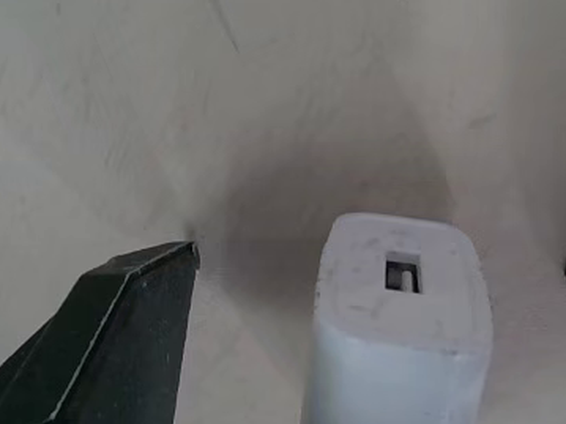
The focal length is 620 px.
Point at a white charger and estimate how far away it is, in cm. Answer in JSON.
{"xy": [402, 316], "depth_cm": 7.7}
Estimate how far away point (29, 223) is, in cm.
11.0
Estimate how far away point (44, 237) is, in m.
0.111
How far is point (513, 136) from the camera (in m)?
0.100
